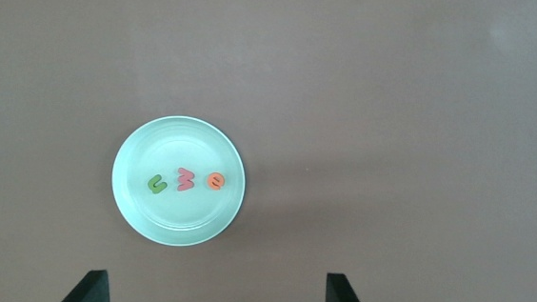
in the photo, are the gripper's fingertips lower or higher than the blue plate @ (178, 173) lower
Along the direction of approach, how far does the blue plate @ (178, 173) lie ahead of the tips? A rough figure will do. 41 cm
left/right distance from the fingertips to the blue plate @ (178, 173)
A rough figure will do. 9 cm to the left
